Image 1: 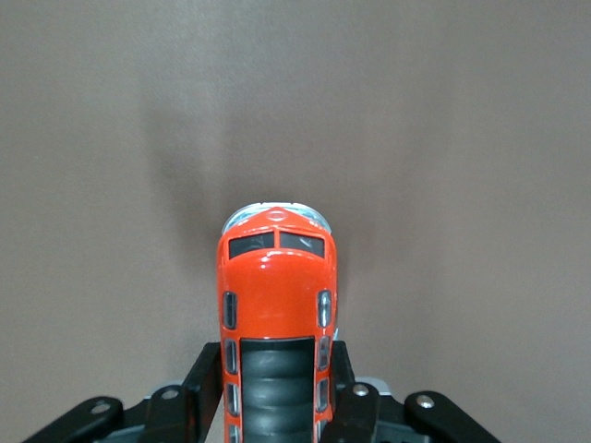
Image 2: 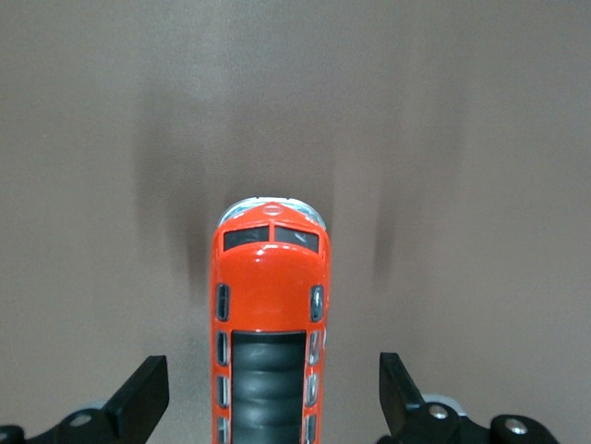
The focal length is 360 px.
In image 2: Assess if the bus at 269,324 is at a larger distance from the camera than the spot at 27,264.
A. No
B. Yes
A.
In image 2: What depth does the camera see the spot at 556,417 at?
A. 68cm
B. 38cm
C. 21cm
C.
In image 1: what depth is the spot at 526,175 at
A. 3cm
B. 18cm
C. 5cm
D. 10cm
B.
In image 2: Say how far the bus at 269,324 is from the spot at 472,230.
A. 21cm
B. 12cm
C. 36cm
B.
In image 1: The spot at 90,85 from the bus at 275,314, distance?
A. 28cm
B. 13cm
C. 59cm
B.
